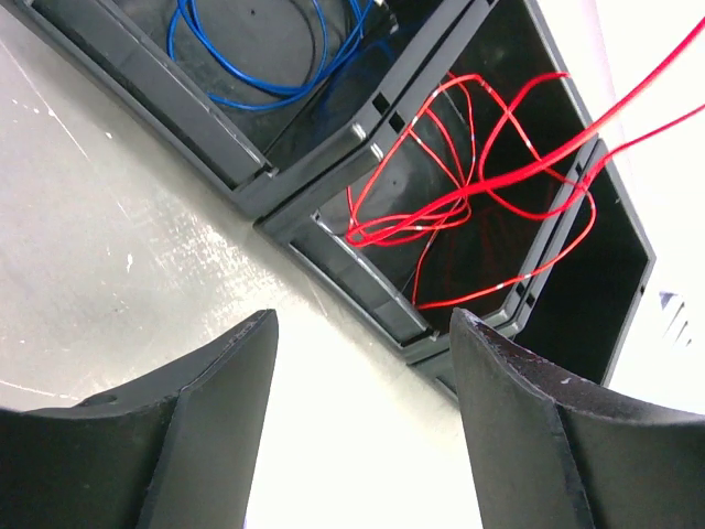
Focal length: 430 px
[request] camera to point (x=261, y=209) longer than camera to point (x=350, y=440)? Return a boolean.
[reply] false
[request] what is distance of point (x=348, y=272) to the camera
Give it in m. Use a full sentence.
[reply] Looking through the camera, point (x=348, y=272) is about 0.211 metres away.
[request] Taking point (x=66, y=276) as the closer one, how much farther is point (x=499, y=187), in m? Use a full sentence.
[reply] Behind point (x=66, y=276), at a greater camera distance, sits point (x=499, y=187), by 0.108 metres.
